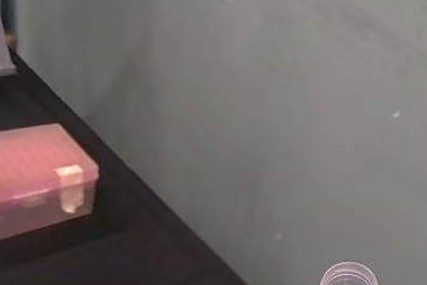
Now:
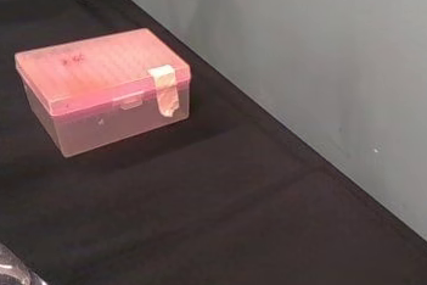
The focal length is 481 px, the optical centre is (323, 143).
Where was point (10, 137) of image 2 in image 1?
out of view
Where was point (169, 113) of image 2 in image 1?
[72, 210]
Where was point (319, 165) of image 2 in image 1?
[216, 266]
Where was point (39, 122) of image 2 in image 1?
out of view
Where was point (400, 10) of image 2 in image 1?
[308, 111]
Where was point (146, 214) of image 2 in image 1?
out of view
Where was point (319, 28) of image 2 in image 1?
[232, 117]
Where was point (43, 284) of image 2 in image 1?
out of view
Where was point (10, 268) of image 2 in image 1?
out of view
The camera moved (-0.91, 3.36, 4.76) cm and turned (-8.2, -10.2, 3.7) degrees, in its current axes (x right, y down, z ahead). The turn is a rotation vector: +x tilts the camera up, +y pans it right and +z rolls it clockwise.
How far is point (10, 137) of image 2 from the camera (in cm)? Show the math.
Match in image 1: out of view, so can't triangulate
Depth by eye ≈ 39.1 cm
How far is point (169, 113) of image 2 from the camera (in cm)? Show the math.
Match in image 1: (72, 210)
Lens distortion: small
Without the rotation = (72, 210) rotated by (8.2, 10.2, -3.7) degrees = (177, 150)
Shift in y = 150 - 113 = 37 px
Pixels from centre = 150 - 143 = 7 px
Depth = (focal length × move down - pixels from centre × move ahead) / shift = (481 × 3.36 - 7 × 4.76) / 37 = (1616.16 - 33.32) / 37 = 1582.84 / 37 = 42.8 cm
